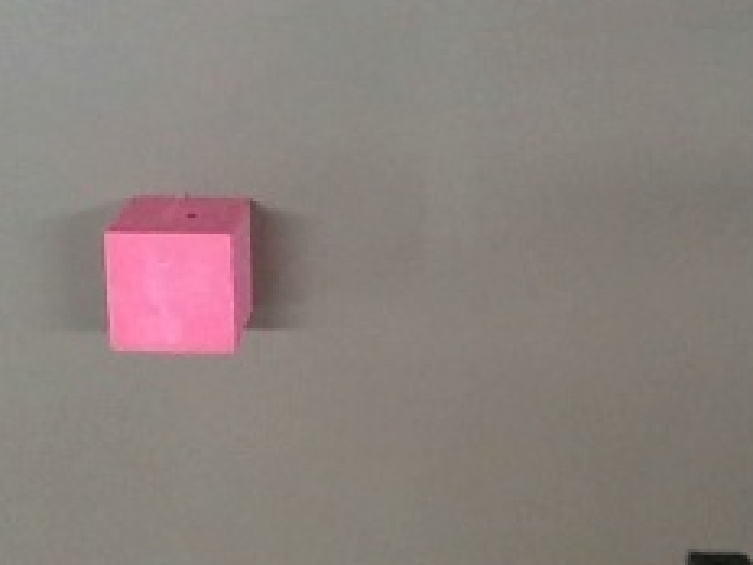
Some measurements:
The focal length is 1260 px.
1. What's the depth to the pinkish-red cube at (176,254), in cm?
57.9cm
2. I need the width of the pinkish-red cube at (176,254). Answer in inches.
2.5in
